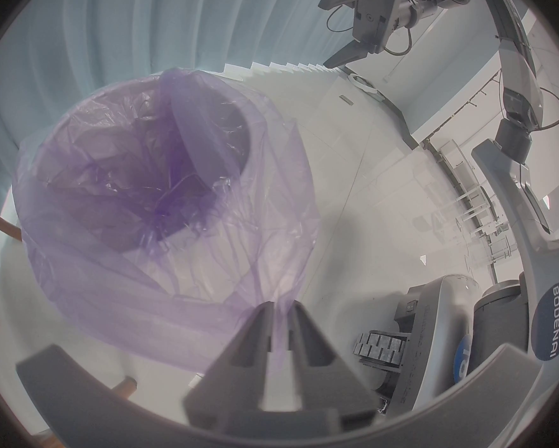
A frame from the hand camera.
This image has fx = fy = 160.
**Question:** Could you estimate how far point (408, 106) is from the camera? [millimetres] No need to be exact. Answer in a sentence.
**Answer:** The depth is 1487 millimeters.

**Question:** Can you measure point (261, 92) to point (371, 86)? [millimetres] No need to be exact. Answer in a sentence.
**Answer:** My estimate is 1841 millimeters.

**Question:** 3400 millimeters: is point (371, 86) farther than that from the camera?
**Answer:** No

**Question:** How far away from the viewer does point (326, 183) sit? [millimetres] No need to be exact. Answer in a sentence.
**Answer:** It's 511 millimeters away.

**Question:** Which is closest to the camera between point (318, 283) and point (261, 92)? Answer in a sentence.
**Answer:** That would be point (318, 283).

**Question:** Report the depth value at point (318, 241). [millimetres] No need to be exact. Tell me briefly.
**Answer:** 414 millimeters.

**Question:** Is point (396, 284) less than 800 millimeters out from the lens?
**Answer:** Yes

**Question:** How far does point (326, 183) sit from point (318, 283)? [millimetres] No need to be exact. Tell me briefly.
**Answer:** About 311 millimeters, straight-line.

